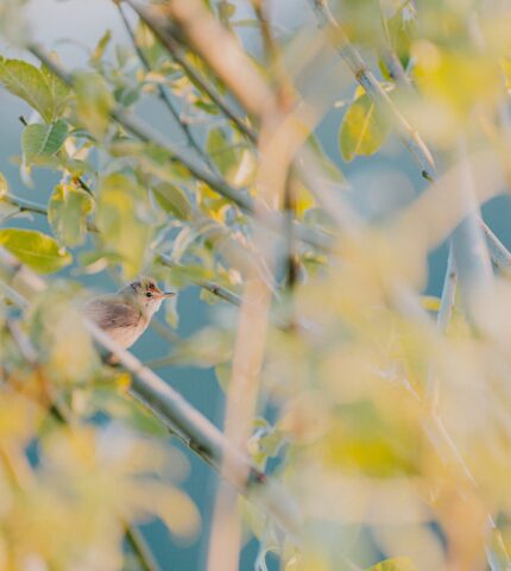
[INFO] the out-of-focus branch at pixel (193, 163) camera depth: 4.8 ft
